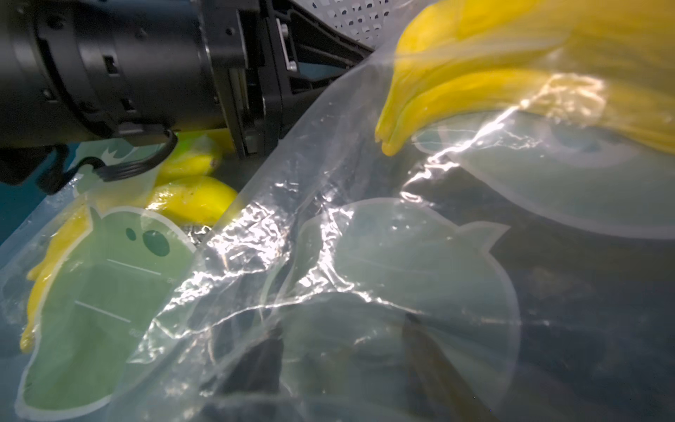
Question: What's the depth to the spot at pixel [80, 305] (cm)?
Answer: 14.3 centimetres, roughly.

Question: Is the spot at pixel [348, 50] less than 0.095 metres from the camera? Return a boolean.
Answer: False

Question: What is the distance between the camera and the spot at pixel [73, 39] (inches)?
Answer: Roughly 3.7 inches from the viewpoint.

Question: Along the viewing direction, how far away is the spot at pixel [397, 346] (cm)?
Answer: The camera is 8.9 centimetres from the spot at pixel [397, 346].

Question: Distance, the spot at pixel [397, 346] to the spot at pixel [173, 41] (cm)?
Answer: Roughly 14.9 centimetres in a straight line.

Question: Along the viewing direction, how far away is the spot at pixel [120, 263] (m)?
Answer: About 0.151 metres.

